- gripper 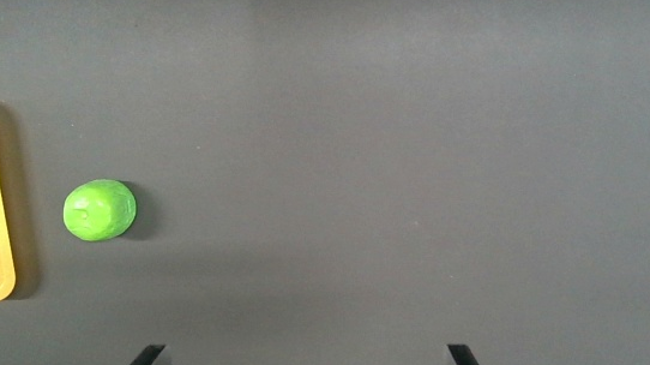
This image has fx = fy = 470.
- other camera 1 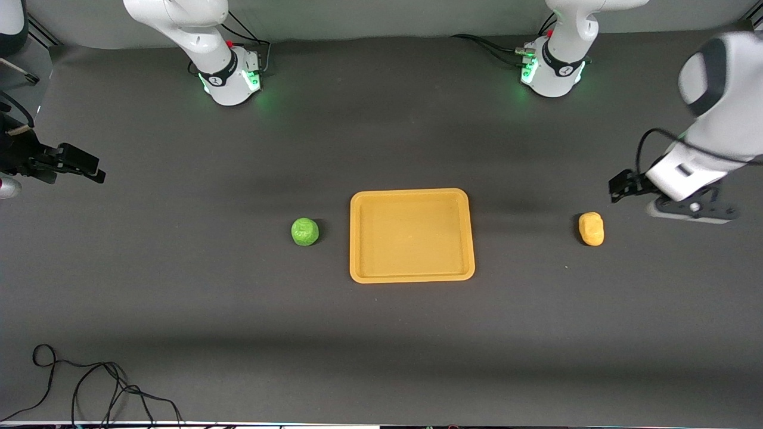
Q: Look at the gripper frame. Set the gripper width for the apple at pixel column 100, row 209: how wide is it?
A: 86 mm
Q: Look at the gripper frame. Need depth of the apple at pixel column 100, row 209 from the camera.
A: 537 mm
